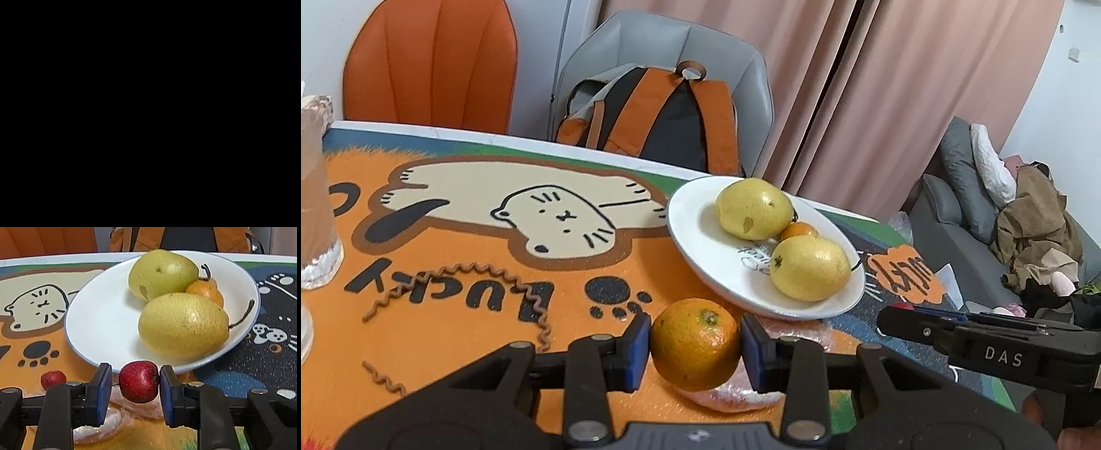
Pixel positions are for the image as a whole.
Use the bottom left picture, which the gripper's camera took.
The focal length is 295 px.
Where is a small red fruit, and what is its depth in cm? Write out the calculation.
Location: (139, 381)
Opposite edges: (136, 361), (141, 404)
Size in the image = sqrt((141 - 136)^2 + (404 - 361)^2) = 43 px
Real size ≈ 1.9 cm
Depth = focal length * real size / size in the image = 295 * 1.9 / 43 = 13.0 cm
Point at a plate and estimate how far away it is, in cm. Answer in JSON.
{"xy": [89, 292], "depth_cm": 35.8}
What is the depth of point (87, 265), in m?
0.50
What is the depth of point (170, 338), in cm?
24.8
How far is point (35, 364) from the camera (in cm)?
32.3
